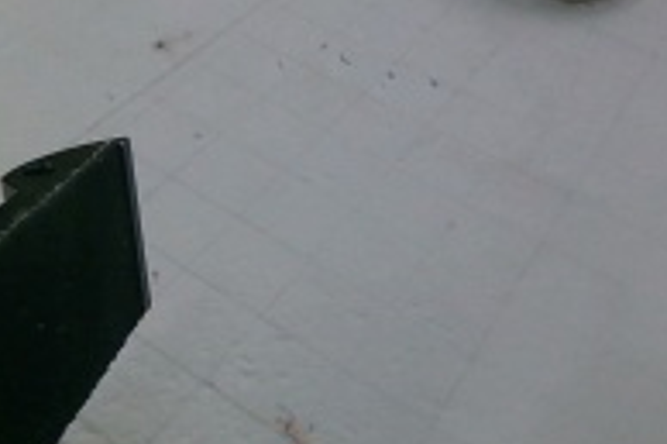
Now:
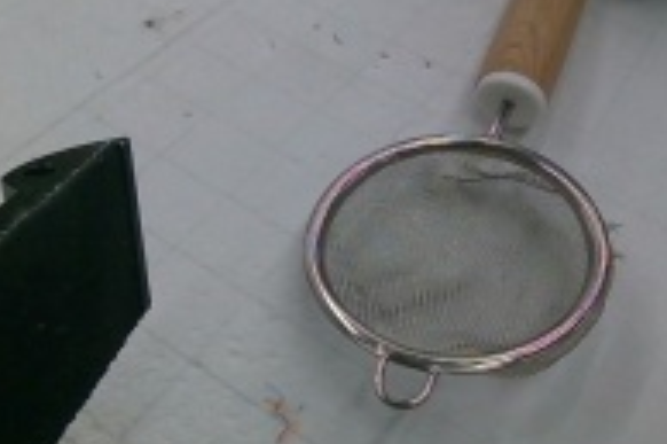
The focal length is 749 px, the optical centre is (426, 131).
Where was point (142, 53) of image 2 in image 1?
[153, 74]
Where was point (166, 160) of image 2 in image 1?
[177, 180]
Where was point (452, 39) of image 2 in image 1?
[457, 58]
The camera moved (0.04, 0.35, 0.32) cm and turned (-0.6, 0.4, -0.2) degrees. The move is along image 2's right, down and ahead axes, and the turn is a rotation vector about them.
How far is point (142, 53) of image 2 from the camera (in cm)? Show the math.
Match in image 1: (153, 74)
Lens distortion: small
With the camera's turn undone = (153, 74) rotated by (0.6, -0.4, 0.2) degrees = (147, 65)
Shift in y = 65 - 53 = 12 px
Pixels from centre = 65 - 131 = -66 px
Depth = (focal length * move down - pixels from centre * move ahead) / shift = (749 * 0.35 - (-66) * 0.32) / 12 = (262.15 - (-21.12)) / 12 = 283.27 / 12 = 23.6 cm
